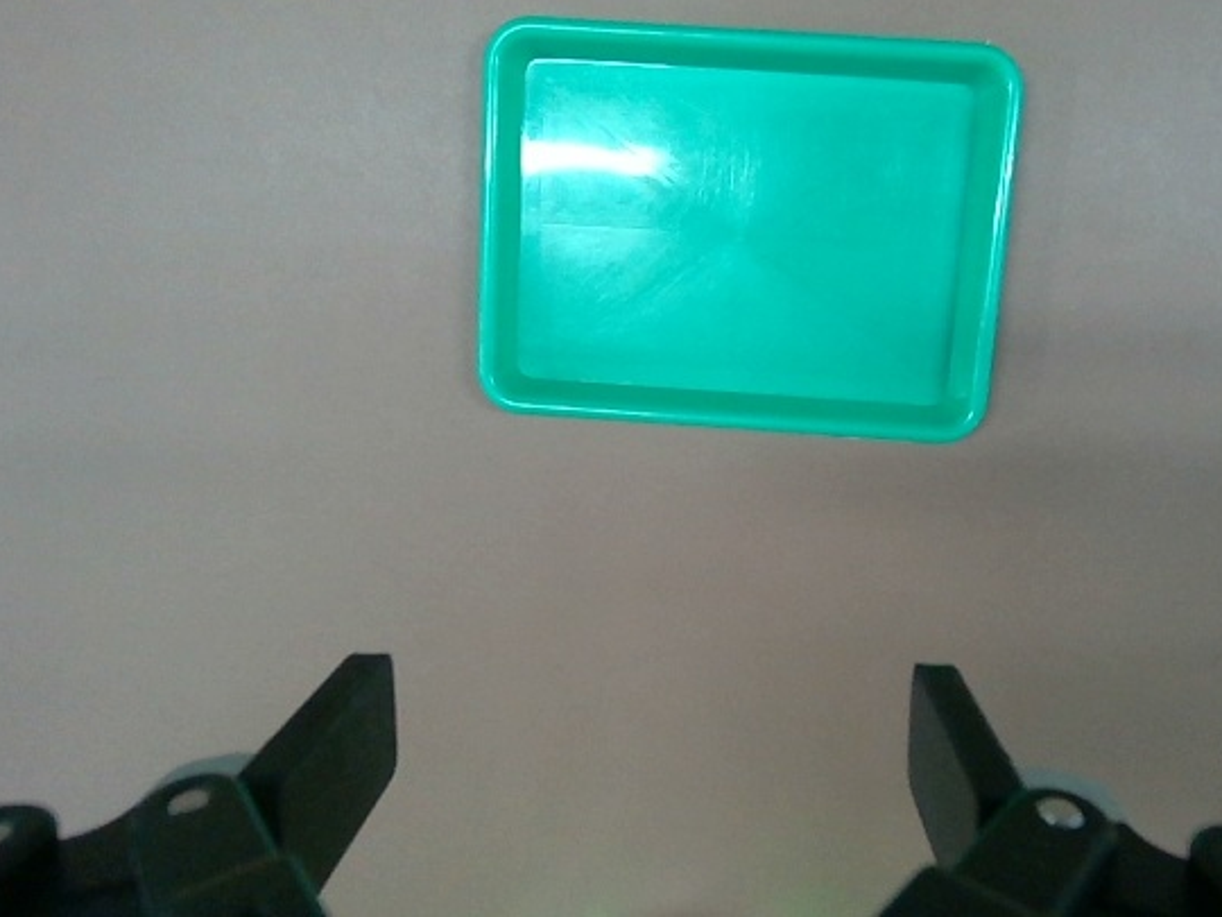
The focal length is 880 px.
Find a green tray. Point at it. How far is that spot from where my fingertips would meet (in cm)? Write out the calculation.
Where the fingertips would meet: pixel (653, 715), depth: about 16.4 cm
Green tray: pixel (743, 227), depth: about 58.5 cm
Ahead = object depth - fingertip depth = 58.5 - 16.4 = 42.1 cm
Right of the fingertips: about 3.3 cm
Down from the fingertips: about -16.6 cm
Total distance = sqrt(ahead^2 + right^2 + down^2) = sqrt(42.1^2 + 3.3^2 + (-16.6)^2) = 45.4 cm
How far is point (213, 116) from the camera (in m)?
0.581
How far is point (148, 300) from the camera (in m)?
0.604
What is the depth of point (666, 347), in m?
0.602
